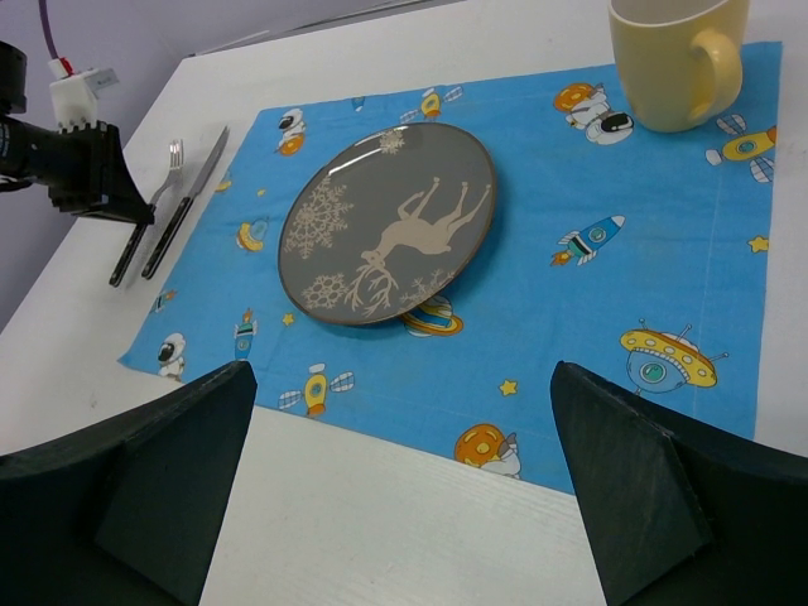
Q1. How far forward along the gripper's axis does the grey reindeer plate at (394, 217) sit relative to the gripper's fingertips, in centimeters?
A1. approx. 26.7 cm

Q2. Looking at the image, how far left or right of the fingertips is the yellow mug, in centimeters?
A2. right by 16.8 cm

Q3. How far to the side of the end effector does the grey reindeer plate lie, in centimeters?
A3. left by 0.7 cm

